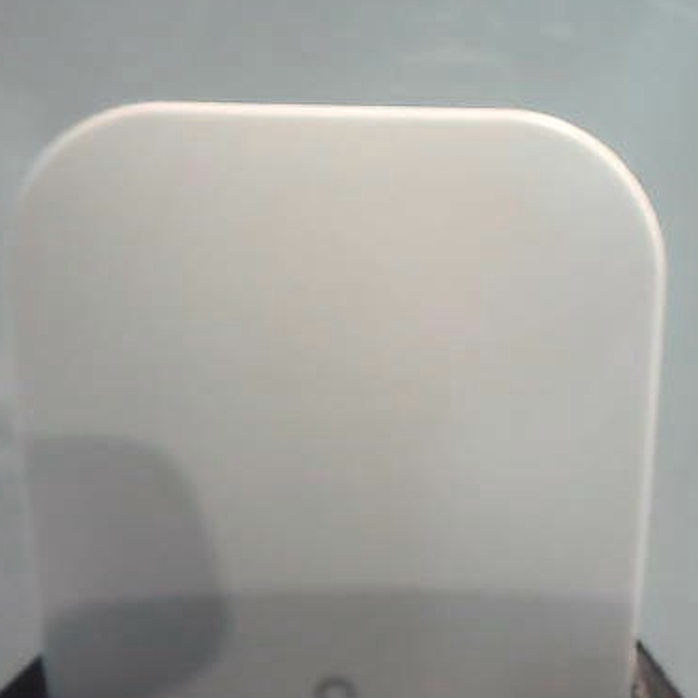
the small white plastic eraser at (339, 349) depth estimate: 7.9 centimeters.
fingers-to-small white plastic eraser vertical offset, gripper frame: Up by 3.9 centimeters.
